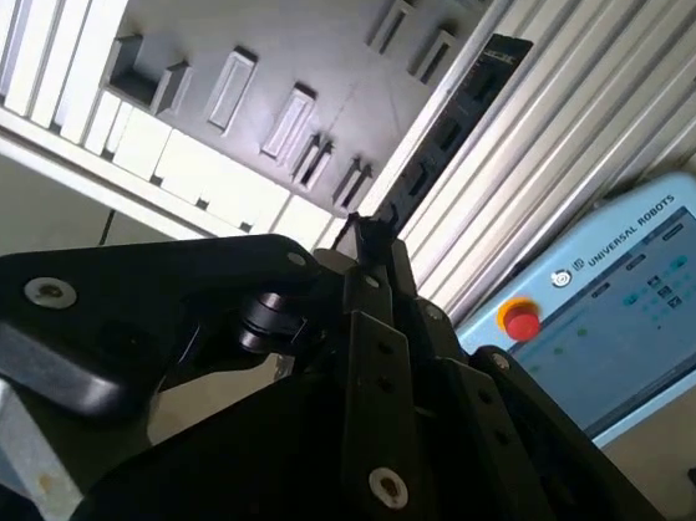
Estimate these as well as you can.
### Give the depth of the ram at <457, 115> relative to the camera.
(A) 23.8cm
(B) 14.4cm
B

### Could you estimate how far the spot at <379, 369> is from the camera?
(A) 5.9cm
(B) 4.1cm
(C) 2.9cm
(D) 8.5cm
D

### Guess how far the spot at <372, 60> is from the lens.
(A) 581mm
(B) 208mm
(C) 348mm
C

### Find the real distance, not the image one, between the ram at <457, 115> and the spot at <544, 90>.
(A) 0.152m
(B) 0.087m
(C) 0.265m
C

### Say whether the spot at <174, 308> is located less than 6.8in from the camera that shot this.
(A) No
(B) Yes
B

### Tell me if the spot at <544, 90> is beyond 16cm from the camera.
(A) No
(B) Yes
B

